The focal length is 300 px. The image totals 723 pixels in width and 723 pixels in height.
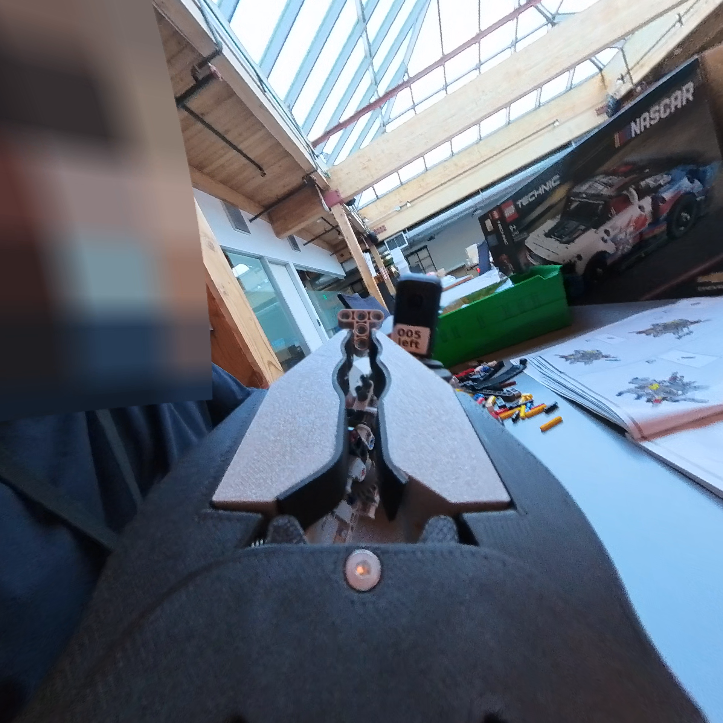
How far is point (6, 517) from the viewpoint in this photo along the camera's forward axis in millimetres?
221

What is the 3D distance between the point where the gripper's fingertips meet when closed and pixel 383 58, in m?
6.653

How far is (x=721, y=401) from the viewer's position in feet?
0.669

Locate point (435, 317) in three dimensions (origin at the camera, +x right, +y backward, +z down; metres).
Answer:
(0.074, -0.304, -0.044)

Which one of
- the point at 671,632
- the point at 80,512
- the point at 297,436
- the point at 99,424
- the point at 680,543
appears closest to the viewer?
the point at 297,436

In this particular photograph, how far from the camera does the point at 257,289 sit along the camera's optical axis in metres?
4.693

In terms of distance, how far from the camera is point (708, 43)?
4.801 m

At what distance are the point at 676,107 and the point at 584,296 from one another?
0.296m

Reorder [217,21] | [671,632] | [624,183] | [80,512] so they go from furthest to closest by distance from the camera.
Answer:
[217,21], [624,183], [80,512], [671,632]

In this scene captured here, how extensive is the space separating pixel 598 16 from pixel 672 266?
6.169 m

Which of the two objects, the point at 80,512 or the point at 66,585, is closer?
the point at 66,585

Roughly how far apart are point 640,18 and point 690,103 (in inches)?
246.04

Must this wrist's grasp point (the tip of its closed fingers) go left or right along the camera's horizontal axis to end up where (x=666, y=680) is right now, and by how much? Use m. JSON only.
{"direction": "right", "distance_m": 0.043}

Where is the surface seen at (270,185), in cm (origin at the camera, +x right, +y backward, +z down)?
(-140.1, -467.4, -271.3)

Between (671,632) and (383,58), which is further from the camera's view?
(383,58)

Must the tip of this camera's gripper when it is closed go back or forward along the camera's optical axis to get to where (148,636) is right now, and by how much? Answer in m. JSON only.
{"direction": "back", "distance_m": 0.110}

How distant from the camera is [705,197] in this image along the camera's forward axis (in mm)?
354

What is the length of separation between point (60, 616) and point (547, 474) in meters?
0.331

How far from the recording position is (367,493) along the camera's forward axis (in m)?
0.165

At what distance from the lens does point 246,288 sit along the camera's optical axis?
4.539m

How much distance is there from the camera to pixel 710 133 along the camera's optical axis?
0.327 m

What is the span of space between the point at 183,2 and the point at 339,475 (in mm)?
3395

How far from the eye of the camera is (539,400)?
33.7 cm

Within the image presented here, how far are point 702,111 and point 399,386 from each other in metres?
0.502

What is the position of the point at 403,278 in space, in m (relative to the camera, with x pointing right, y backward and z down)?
(0.041, -0.298, -0.082)

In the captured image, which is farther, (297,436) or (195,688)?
(297,436)

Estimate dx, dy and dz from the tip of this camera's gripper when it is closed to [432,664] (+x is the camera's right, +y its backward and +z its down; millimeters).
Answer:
(10, 112, 54)
